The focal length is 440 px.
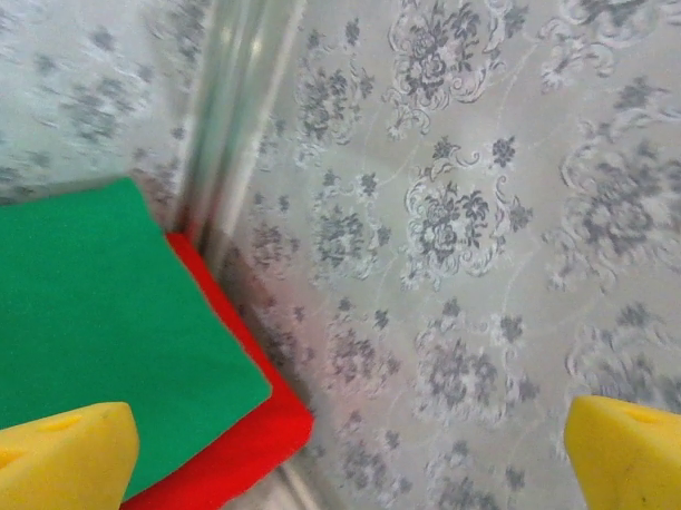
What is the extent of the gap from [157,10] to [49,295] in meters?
0.185

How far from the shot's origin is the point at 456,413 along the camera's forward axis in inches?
9.70

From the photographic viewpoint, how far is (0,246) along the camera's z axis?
262mm

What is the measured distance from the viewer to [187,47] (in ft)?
0.952

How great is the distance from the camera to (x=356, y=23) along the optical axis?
9.47 inches

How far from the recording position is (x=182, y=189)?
0.373m

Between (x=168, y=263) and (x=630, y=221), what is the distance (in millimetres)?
278

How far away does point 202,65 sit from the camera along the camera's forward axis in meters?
0.304

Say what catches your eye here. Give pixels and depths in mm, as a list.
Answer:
- corner post (229,100): 314 mm

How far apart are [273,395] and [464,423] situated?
5.77 inches

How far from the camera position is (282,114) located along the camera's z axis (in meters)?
0.305

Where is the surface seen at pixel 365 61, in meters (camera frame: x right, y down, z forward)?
(0.014, -0.108, 0.243)

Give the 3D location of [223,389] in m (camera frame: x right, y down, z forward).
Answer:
(-0.072, 0.083, 0.269)

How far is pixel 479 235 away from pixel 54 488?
0.190m

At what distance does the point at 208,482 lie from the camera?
0.264m

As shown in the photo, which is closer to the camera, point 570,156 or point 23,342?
point 570,156

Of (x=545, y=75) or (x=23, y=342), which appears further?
(x=23, y=342)
